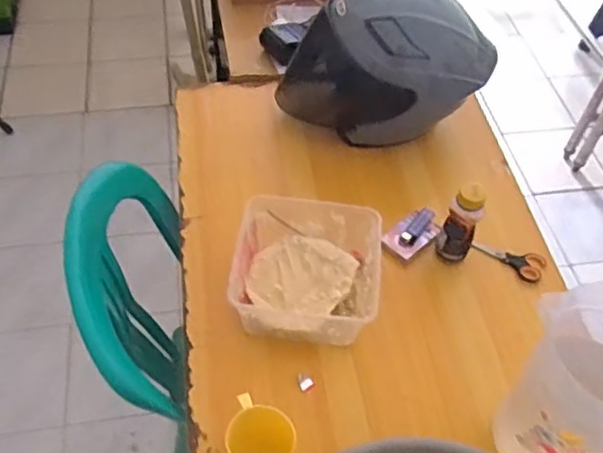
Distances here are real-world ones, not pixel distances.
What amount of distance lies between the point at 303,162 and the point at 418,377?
0.442 m

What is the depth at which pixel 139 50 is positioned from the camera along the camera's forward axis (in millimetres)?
2546

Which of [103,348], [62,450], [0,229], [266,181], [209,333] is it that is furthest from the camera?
[0,229]

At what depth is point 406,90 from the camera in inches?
41.61

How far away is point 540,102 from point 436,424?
1.909 metres

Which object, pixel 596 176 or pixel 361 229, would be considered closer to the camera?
pixel 361 229

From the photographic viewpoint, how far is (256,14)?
138.1 cm

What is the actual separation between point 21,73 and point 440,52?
76.47 inches

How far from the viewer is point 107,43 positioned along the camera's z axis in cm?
258.4

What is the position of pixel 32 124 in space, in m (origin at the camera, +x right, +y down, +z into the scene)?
(-0.977, -0.368, 2.295)

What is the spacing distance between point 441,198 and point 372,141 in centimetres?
16.2

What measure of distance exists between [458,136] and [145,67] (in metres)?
1.629

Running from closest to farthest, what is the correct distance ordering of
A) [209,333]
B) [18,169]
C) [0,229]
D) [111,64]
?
[209,333] < [0,229] < [18,169] < [111,64]

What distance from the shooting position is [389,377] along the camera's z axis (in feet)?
2.806

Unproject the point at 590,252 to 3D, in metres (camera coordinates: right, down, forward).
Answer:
(0.957, 0.088, 2.044)

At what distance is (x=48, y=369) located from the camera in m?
1.634

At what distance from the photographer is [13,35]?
8.550 feet

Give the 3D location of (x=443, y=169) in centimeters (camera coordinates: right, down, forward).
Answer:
(25.8, -10.1, 113.1)

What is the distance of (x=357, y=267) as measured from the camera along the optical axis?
0.905m

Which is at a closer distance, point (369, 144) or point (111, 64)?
point (369, 144)

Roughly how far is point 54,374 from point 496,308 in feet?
3.958

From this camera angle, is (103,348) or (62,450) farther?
(62,450)

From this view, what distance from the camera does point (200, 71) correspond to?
2.152 meters
